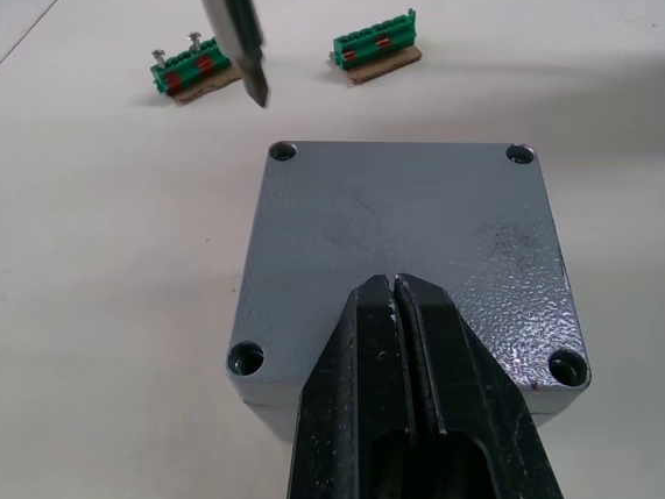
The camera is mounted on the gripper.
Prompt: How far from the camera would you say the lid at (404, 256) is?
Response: I'd estimate 10.9 cm.

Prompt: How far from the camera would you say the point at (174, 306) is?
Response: I'd estimate 17.3 cm.

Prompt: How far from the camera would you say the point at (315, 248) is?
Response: I'd estimate 11.2 cm.

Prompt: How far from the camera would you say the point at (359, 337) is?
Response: I'd estimate 7.5 cm.

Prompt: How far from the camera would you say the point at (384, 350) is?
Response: I'd estimate 7.1 cm.

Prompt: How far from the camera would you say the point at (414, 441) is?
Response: I'd estimate 6.0 cm.

